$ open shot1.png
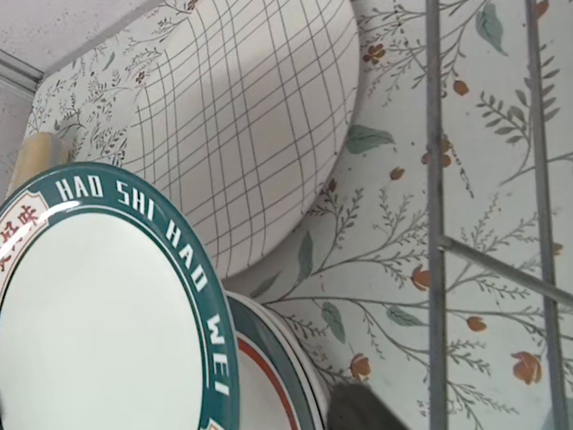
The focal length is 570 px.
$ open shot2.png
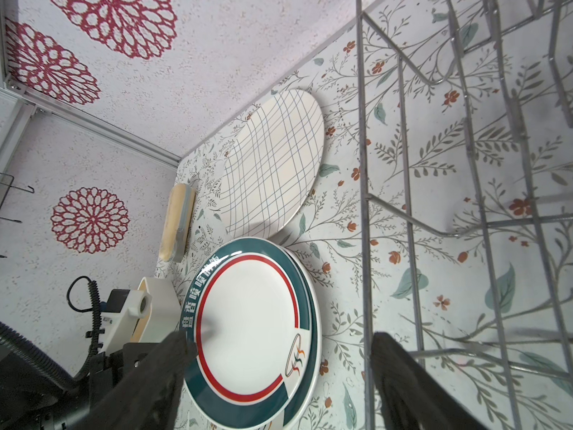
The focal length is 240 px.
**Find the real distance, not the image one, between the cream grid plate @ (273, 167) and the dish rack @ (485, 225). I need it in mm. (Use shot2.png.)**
294 mm.

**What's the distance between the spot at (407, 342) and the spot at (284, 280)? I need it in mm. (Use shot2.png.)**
141 mm.

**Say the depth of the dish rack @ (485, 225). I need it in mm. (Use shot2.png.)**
181 mm.

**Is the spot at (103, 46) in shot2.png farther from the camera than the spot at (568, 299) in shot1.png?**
Yes.

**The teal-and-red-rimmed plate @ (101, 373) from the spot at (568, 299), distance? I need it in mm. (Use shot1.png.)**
189 mm.

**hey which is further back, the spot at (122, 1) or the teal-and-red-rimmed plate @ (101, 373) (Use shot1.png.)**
The spot at (122, 1).

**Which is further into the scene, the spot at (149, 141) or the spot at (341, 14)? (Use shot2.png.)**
The spot at (149, 141).

